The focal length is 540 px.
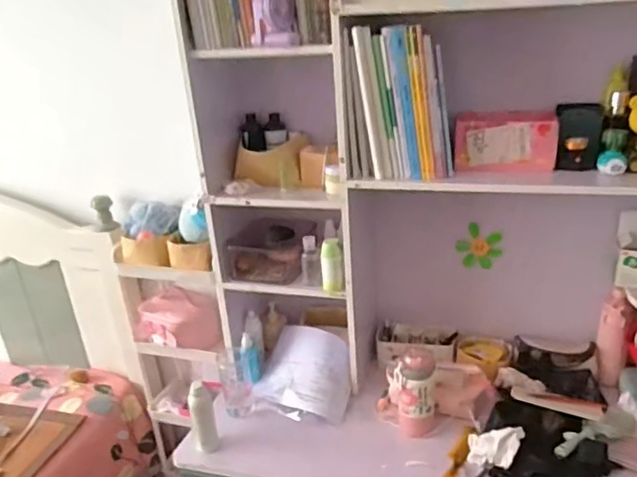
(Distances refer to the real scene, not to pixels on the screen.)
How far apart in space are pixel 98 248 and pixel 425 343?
102.7cm

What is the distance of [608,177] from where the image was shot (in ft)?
3.39

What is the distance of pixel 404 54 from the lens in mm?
1020

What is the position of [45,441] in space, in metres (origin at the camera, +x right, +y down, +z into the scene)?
(-0.741, 0.556, 1.488)

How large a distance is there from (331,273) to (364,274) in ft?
0.63

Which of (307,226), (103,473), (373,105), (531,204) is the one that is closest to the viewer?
(373,105)

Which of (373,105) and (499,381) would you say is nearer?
(373,105)

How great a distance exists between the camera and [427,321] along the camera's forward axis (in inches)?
54.55

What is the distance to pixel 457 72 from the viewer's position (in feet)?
3.45

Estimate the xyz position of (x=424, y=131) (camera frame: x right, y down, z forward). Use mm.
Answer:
(212, -211, 1071)

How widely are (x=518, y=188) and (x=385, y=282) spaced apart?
0.43 metres

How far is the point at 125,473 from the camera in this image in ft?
5.25

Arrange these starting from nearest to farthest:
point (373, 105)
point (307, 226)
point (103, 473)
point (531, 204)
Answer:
point (373, 105) → point (531, 204) → point (307, 226) → point (103, 473)

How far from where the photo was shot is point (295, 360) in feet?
4.43

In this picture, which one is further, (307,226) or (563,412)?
(307,226)

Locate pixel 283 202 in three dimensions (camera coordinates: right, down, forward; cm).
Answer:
(-7.6, -8.1, 124.3)

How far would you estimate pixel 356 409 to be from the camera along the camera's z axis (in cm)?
127.9

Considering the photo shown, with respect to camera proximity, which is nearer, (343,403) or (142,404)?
(343,403)

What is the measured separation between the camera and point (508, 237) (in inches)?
49.86

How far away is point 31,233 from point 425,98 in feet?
4.10

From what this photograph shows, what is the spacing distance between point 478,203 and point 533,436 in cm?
53.1

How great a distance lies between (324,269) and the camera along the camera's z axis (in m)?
1.22

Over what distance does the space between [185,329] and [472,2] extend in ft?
3.45
